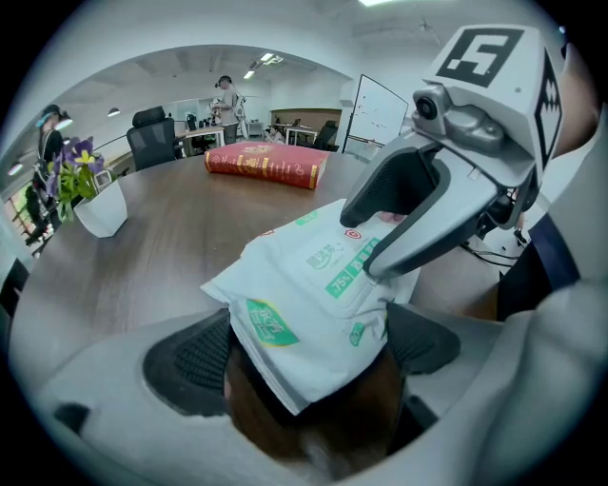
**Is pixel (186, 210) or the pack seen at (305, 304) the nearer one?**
the pack seen at (305, 304)

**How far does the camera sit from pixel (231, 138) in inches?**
102.2 in

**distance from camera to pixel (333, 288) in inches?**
3.6 in

